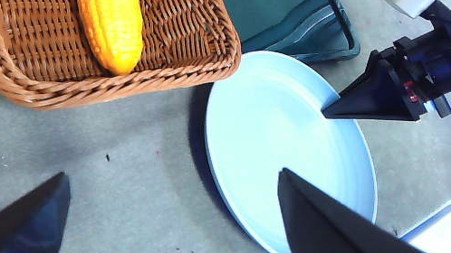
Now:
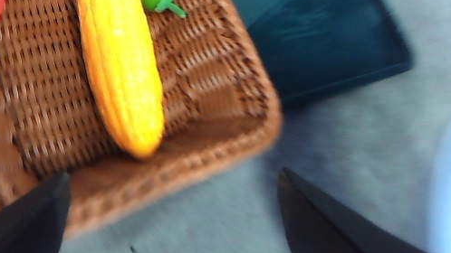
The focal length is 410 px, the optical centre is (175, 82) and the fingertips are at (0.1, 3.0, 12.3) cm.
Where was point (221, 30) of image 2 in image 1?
out of view
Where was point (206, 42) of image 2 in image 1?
out of view
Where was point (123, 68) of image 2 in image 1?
out of view
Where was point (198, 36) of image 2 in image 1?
out of view
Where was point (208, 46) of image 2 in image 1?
out of view
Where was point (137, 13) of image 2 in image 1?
out of view
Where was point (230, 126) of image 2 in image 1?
[199, 61]
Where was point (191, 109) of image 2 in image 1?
[166, 54]
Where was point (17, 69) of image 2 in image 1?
out of view
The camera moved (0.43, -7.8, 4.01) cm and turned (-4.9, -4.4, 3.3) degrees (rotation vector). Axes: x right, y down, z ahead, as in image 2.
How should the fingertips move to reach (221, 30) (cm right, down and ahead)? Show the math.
Match in image 1: out of view, so can't triangulate
Depth by eye ≈ 30.7 cm
Right of the camera = (x - centre x) * depth / focal length = (221 - 175) * 30.7 / 410 = 3.4 cm
Down from the camera = (y - centre y) * depth / focal length = (30 - 82) * 30.7 / 410 = -3.9 cm
Offset = (right, down, depth) - fingertips = (3.4, -3.9, 30.7) - (0.1, 3.0, 12.3) = (3.3, -6.9, 18.4) cm
Between the fingers? no
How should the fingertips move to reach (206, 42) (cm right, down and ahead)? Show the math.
Match in image 1: out of view, so can't triangulate
Depth by eye ≈ 31.3 cm
Right of the camera = (x - centre x) * depth / focal length = (206 - 175) * 31.3 / 410 = 2.4 cm
Down from the camera = (y - centre y) * depth / focal length = (42 - 82) * 31.3 / 410 = -3.1 cm
Offset = (right, down, depth) - fingertips = (2.4, -3.1, 31.3) - (0.1, 3.0, 12.3) = (2.3, -6.1, 19.0) cm
Between the fingers? no
